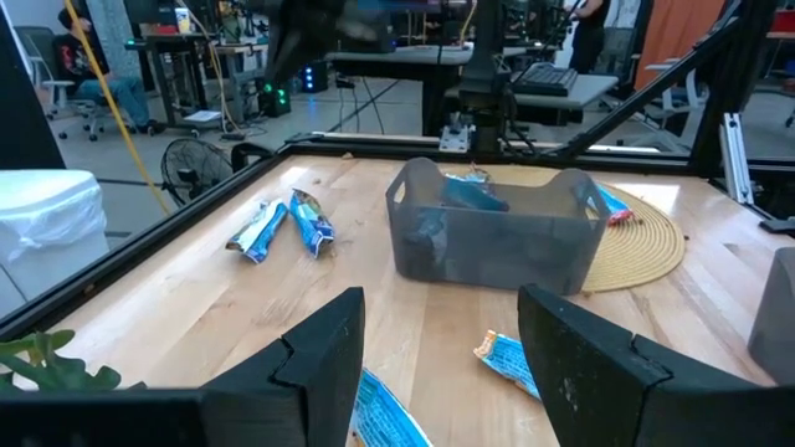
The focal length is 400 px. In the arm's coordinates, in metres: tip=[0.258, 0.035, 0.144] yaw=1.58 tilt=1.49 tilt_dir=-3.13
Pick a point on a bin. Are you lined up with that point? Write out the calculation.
Bin: pixel (526, 246)
Where the gripper would land, going straight down: below the picture
Gap right in the picture ≈ 0.098 m
Gap up in the picture ≈ 0.215 m
Picture right, in the arm's axes = (cos(yaw), sin(yaw)) = (cos(1.58), sin(1.58)) = (-0.009, 1.000)
Picture up, in the arm's axes = (-sin(yaw), cos(yaw)) = (-1.000, -0.009)
Move = gap right × picture right + gap up × picture up = 0.098 × (-0.009, 1.000) + 0.215 × (-1.000, -0.009) = (-0.216, 0.096) m
Goal = tip + move = (0.258, 0.035) + (-0.216, 0.096) = (0.042, 0.131) m
Length of the move = √((-0.216)² + 0.096²) = 0.236 m
Lined up (within 0.02 m)? 0.236 ≥ 0.02, so no
